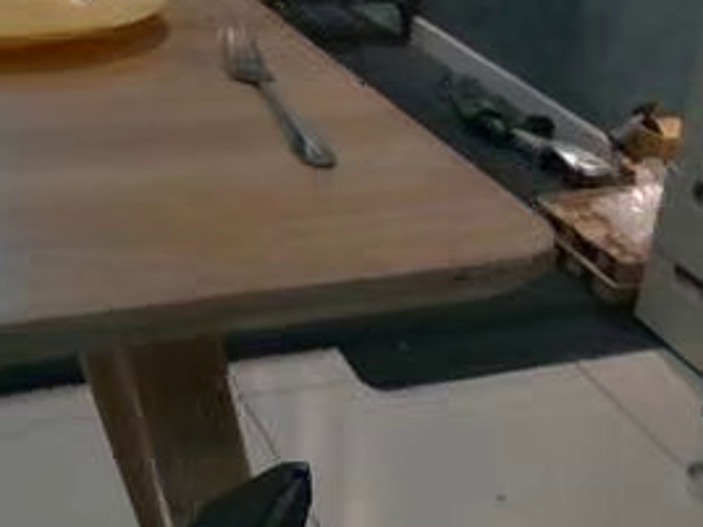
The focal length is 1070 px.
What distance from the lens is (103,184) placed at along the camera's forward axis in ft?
1.450

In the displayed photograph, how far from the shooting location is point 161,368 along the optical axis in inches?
18.50

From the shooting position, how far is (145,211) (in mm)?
423

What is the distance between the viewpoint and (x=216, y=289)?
0.372m

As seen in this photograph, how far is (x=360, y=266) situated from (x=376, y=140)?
12.6 centimetres

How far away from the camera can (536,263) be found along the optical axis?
16.61 inches

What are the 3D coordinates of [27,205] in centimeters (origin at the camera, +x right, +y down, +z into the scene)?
(-12.1, -2.1, 42.0)

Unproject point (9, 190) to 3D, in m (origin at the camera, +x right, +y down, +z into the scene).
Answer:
(-0.131, -0.027, 0.430)

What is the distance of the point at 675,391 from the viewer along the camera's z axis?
5.222 ft

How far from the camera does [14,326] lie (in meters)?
0.344

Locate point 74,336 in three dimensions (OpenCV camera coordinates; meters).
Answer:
(-0.088, 0.024, 0.352)

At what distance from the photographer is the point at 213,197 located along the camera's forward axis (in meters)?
0.438

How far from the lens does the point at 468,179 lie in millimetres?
476
